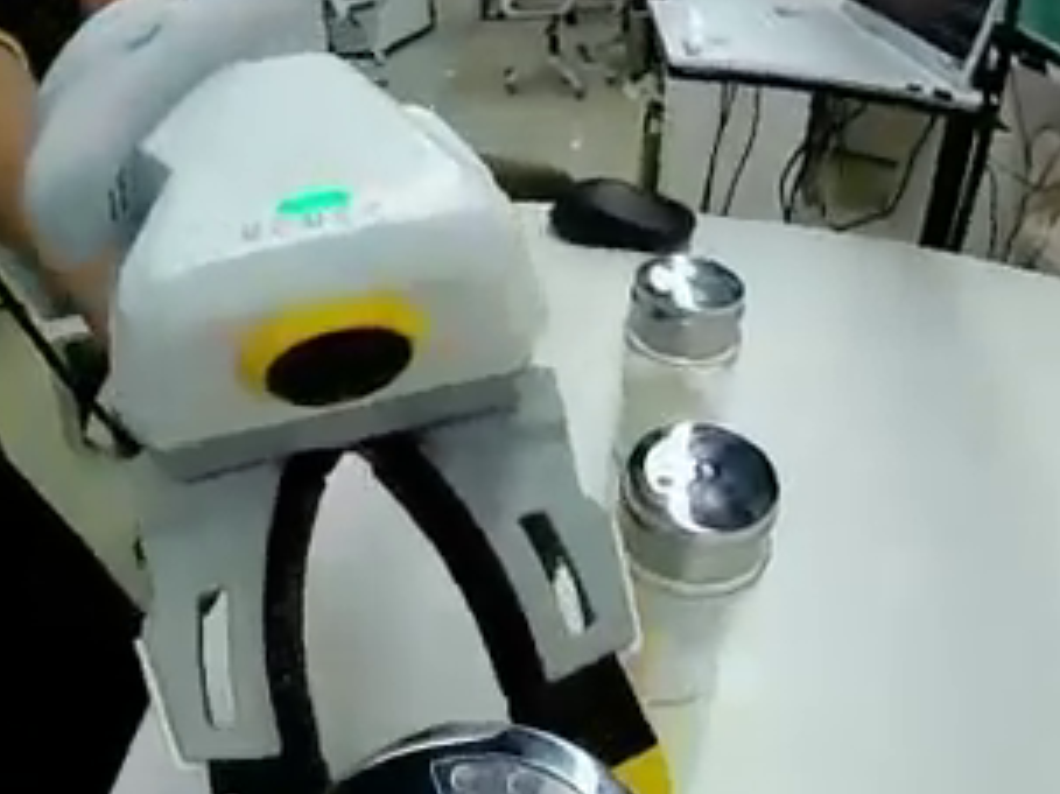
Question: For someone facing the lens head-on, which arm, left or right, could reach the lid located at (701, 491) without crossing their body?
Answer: Left

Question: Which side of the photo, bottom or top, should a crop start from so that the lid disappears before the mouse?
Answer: Bottom

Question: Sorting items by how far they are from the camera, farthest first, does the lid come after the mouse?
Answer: Yes

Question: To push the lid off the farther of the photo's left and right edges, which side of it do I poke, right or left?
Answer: Right

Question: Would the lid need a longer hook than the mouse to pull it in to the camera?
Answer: No

